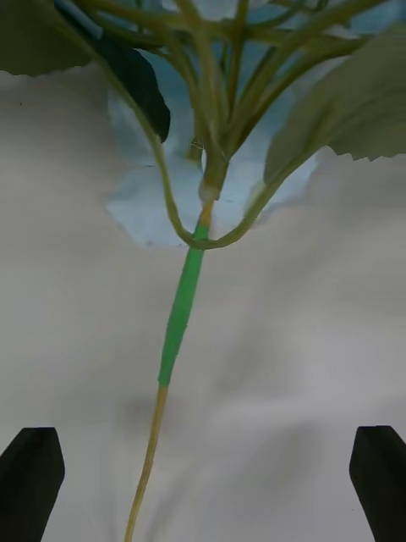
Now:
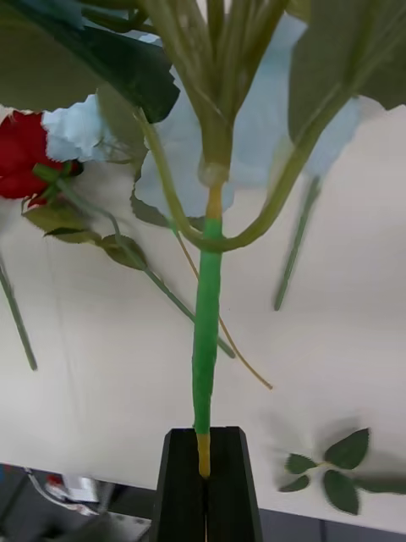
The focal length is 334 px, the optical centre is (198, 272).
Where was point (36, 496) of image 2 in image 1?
out of view
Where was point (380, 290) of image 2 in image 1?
[120, 351]
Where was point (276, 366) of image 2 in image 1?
out of view
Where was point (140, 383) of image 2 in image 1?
out of view
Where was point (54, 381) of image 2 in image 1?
out of view
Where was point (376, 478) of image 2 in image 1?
out of view
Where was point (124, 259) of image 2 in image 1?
out of view
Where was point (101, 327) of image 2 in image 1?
out of view
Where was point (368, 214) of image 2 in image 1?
[13, 193]
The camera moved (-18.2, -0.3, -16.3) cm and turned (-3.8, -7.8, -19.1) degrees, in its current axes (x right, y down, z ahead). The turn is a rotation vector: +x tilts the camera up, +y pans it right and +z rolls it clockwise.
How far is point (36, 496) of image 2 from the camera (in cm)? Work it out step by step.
Same point in image 1: out of view, so can't triangulate
Depth ≈ 158.1 cm
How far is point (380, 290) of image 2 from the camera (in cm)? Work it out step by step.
Same point in image 1: (120, 351)
Lens distortion: small
With the camera's turn undone = (120, 351) rotated by (3.8, 7.8, 19.1) degrees = (150, 305)
Shift in x = 150 - 380 = -230 px
Pixels from centre = 150 - 198 = -48 px
Depth = (focal length × move right - pixels from centre × move ahead) / shift = (334 × (-18.2) - (-48) × (-16.3)) / (-230) = (-6078.8 - 782.4) / (-230) = -6861.2 / (-230) = 29.8 cm
